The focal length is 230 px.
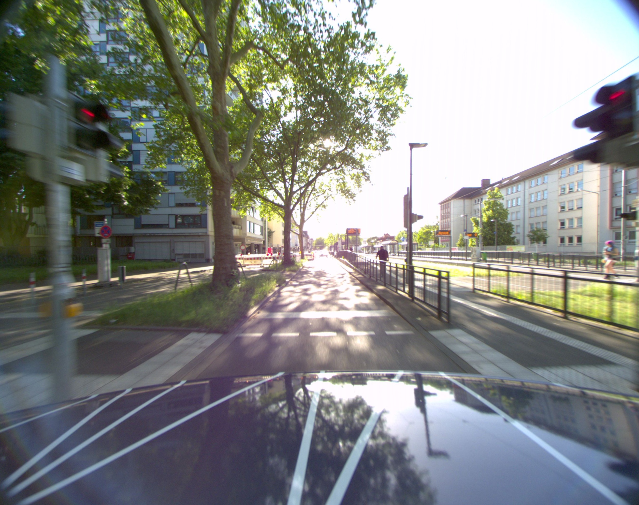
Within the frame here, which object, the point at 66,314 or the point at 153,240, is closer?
the point at 66,314

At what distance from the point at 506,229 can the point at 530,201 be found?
909 centimetres

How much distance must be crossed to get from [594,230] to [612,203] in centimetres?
954

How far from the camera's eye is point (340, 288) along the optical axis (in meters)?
10.1

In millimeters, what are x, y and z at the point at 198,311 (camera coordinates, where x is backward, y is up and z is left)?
(-5628, -1444, 2935)

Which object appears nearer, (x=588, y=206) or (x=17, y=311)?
(x=17, y=311)

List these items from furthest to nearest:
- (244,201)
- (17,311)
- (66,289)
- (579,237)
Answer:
(579,237) → (244,201) → (66,289) → (17,311)

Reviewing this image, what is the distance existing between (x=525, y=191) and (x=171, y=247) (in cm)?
7006

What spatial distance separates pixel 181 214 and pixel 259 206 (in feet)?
34.2

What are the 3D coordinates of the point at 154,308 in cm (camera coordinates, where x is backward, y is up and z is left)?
(-558, -134, 396)

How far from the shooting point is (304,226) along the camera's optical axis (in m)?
32.2

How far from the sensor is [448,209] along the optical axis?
73378 mm

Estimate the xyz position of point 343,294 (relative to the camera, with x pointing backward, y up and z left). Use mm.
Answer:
(-8726, -1582, -904)

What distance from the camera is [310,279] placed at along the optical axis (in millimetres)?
13885

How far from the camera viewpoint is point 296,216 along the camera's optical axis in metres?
39.2

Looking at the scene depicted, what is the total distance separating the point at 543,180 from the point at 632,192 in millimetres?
20607

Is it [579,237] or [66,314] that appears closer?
[66,314]

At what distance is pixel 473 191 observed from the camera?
7217cm

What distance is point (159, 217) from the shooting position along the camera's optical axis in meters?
30.2

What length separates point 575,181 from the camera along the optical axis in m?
41.3

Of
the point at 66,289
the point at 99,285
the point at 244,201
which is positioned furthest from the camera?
the point at 244,201

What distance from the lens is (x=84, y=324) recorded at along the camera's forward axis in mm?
5434

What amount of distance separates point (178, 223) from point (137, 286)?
70.3 ft
